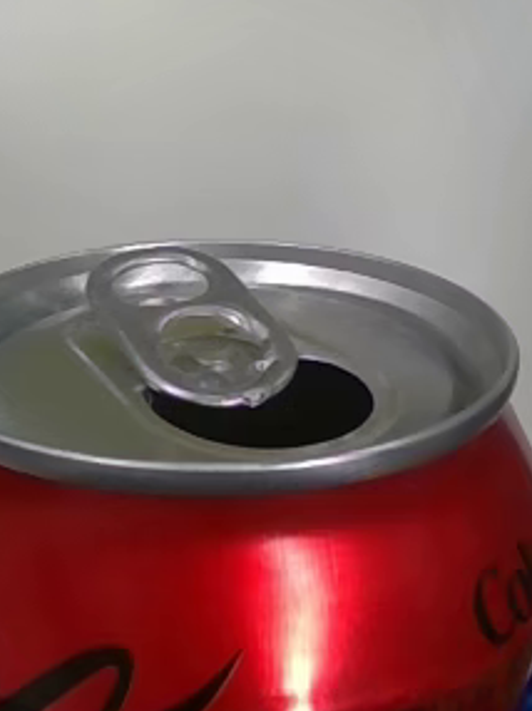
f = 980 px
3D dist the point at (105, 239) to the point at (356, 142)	4.8 inches
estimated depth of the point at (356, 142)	17.1 inches
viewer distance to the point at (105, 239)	15.7 inches
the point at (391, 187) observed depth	17.0 inches
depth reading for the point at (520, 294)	16.9 inches
